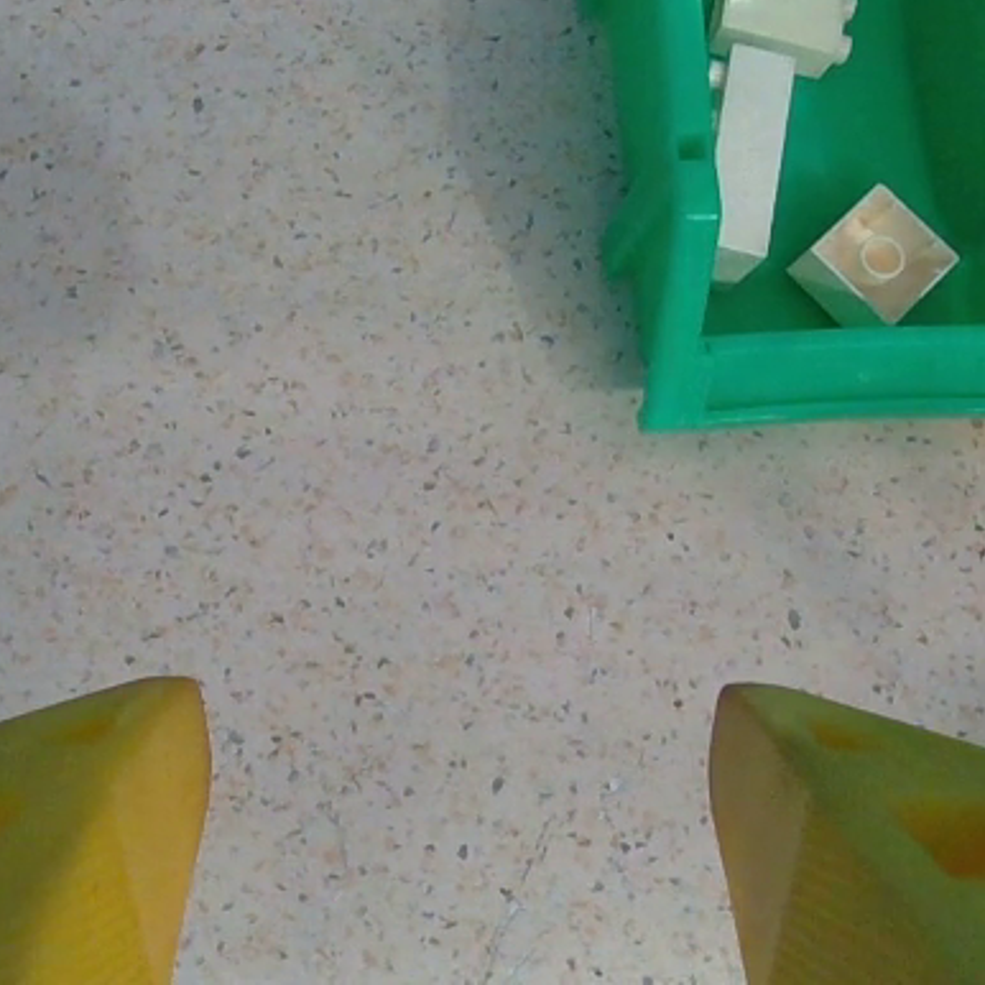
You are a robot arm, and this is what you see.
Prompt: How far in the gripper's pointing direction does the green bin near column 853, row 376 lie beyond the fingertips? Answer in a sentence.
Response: I'd say 16.6 cm.

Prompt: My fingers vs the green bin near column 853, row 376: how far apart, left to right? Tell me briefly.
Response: 10.3 cm to the right, roughly.

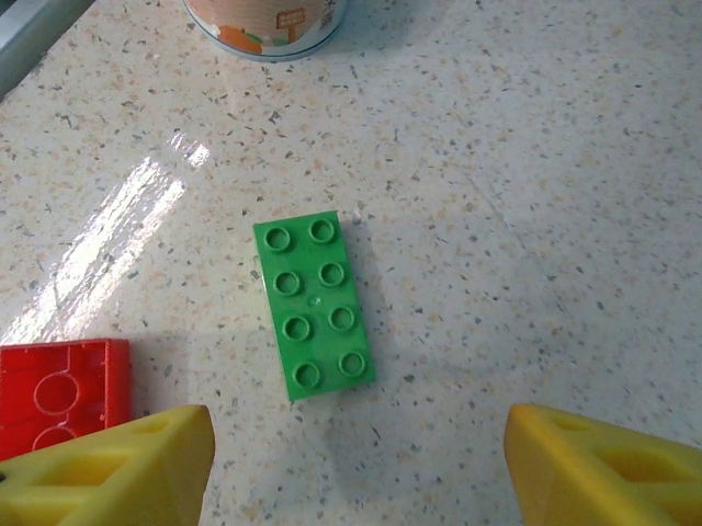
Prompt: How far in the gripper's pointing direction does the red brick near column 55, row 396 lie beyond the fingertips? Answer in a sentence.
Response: I'd say 3.2 cm.

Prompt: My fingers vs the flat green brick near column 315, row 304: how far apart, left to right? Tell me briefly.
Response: 1.5 cm to the left, roughly.

